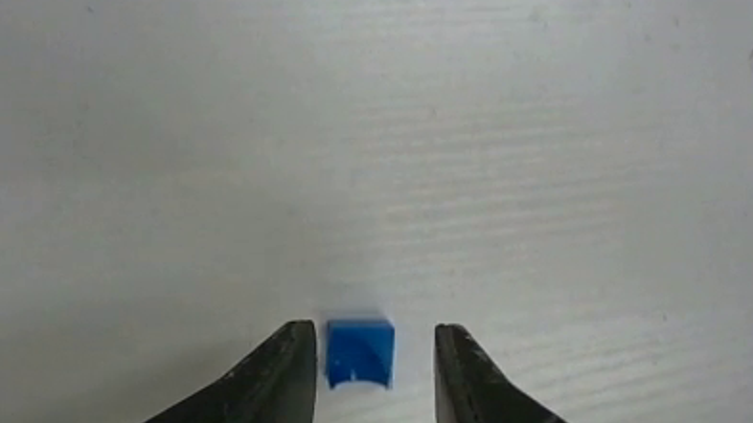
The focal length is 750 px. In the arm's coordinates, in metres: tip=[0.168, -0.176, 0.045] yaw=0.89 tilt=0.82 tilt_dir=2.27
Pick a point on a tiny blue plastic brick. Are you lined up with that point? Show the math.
Tiny blue plastic brick: at (357, 355)
Going straight down, the gripper lands at: (358, 306)
Offset right in the image ≈ -0.001 m
Offset up in the image ≈ -0.012 m
Image right, in the arm's axes = (cos(yaw), sin(yaw)) = (cos(0.89), sin(0.89)) = (0.629, 0.777)
Image up, in the arm's axes = (-sin(yaw), cos(yaw)) = (-0.777, 0.629)
Move = offset right × image right + offset up × image up = -0.001 × (0.629, 0.777) + (-0.012) × (-0.777, 0.629) = (0.009, -0.008) m
New position = tip + move = (0.168, -0.176) + (0.009, -0.008) = (0.177, -0.184) m
Distance to move = √(0.009² + (-0.008)²) = 0.012 m
Lined up (within 0.02 m)? 0.012 < 0.02, so yes
